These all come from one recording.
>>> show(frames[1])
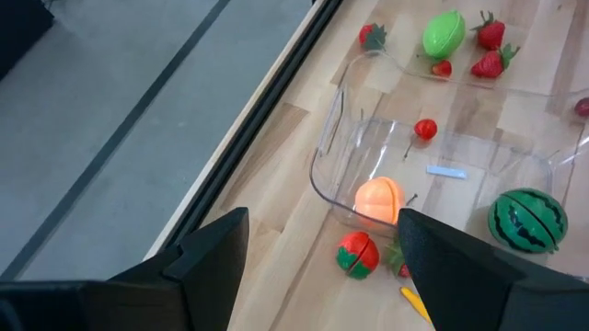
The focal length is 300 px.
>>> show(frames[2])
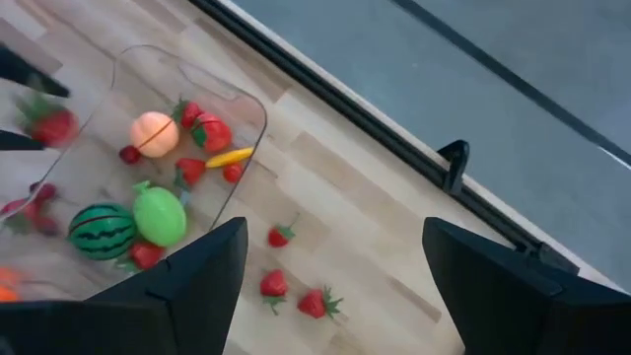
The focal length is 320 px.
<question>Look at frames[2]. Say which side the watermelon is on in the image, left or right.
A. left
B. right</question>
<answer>A.</answer>
